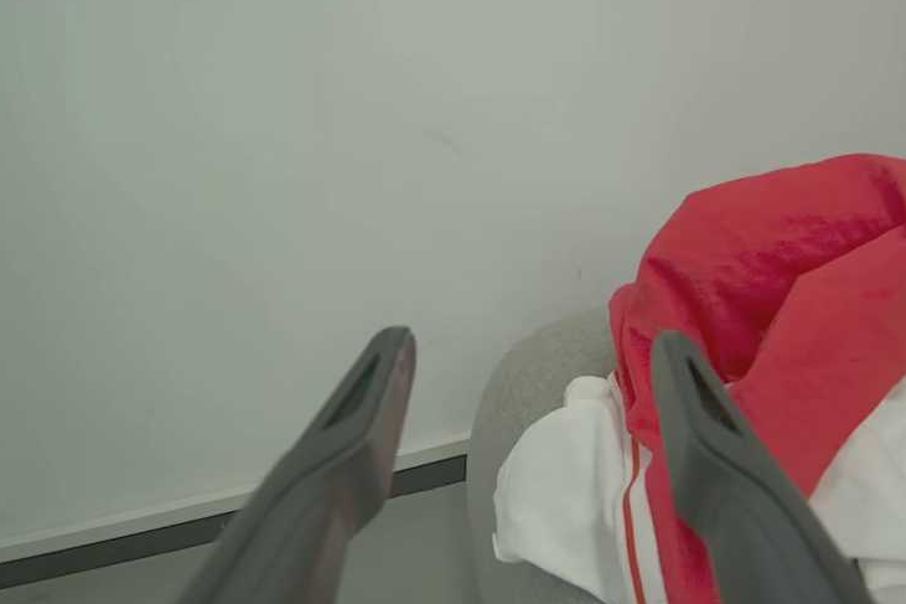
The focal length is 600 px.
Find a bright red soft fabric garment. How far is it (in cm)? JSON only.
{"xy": [808, 258], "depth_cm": 25.5}
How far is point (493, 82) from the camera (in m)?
0.57
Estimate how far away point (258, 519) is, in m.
0.07
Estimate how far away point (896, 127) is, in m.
0.69
